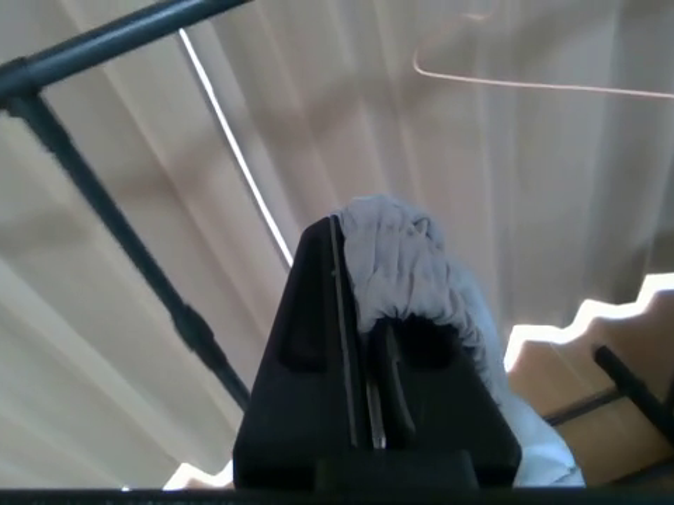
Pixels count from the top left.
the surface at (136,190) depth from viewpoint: 26.9 inches.
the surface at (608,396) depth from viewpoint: 44.7 inches.
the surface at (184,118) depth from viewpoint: 25.1 inches.
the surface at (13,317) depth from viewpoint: 30.8 inches.
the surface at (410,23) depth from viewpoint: 25.5 inches.
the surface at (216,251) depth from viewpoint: 32.4 inches.
